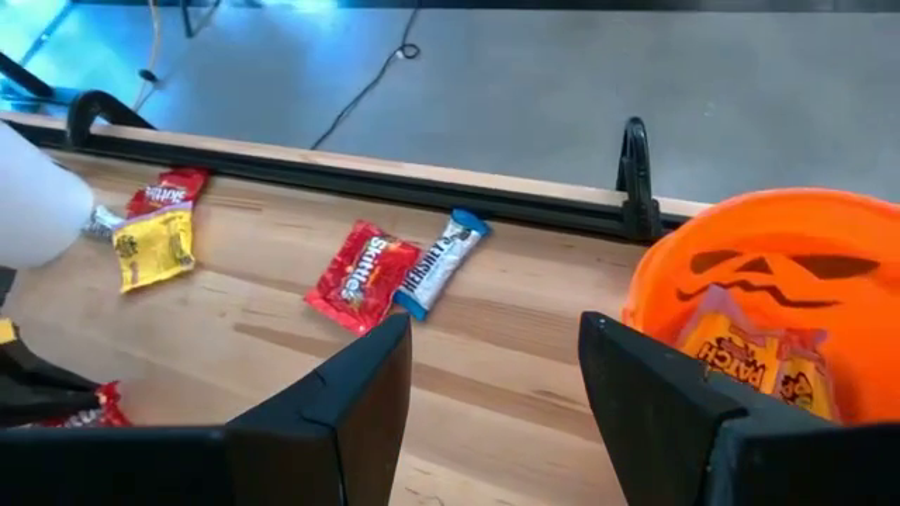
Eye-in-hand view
1. To push the orange bucket seen at [798, 246] off the farther of the photo's left and right edges, which side of it do I poke, left or right?
Right
2. Panning which way, right or left, would bring the yellow candy pack seen at [155, 238] through the centre of the view before it exits?
Left
3. Would the yellow candy pack seen at [155, 238] be cut away before the middle if you cropped the photo bit by bit from its left side?
Yes
